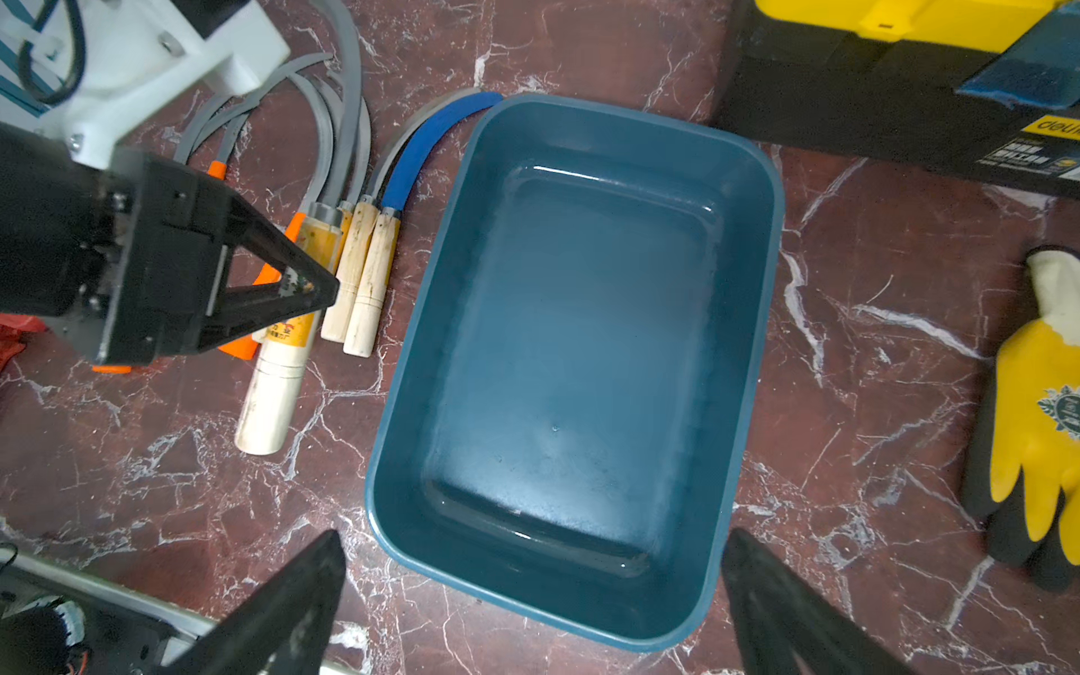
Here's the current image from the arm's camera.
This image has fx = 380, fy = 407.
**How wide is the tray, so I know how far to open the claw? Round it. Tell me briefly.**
Measured across, the tray comes to 10 inches.

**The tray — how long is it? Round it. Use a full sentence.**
The physical length of the tray comes to roughly 14 inches.

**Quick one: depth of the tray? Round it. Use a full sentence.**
In camera coordinates, the tray has a depth of 14 inches.

